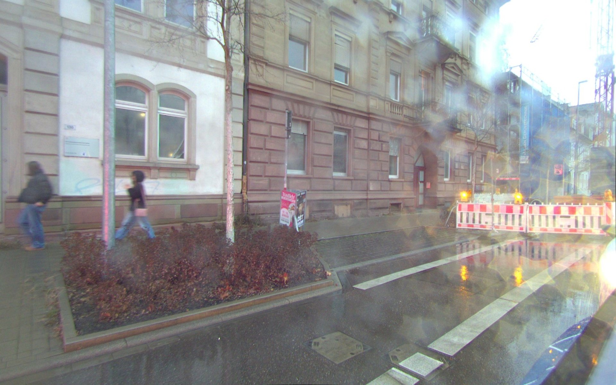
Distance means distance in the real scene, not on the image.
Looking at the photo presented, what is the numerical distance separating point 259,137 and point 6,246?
21.5 feet

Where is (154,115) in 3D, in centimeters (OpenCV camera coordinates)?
(-393, -185, 840)

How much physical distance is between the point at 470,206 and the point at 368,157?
4.46 metres

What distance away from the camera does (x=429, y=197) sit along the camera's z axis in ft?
59.7

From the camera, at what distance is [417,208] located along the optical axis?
16474 millimetres

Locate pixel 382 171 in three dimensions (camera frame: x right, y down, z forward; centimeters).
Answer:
(359, -76, 1444)

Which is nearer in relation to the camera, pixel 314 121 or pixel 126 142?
pixel 126 142

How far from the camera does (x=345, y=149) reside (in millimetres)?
13433

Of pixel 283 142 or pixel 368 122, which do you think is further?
pixel 368 122

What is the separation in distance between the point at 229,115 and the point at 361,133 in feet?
19.9

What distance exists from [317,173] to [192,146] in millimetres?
4735

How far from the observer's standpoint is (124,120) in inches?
320

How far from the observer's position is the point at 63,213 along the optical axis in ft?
23.4

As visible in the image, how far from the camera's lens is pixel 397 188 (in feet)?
50.0

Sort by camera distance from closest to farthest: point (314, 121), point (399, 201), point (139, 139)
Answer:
point (139, 139) → point (314, 121) → point (399, 201)

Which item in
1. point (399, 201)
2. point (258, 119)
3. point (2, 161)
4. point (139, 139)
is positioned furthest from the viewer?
point (399, 201)

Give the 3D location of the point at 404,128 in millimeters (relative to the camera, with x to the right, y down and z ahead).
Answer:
(4908, -2833, 15496)

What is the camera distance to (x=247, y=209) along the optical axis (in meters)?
10.1

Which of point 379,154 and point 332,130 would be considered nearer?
point 332,130

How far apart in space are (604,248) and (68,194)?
14.9 metres

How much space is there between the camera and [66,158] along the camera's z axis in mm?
7234

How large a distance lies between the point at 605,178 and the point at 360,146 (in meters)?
27.5

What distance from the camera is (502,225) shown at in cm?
1106
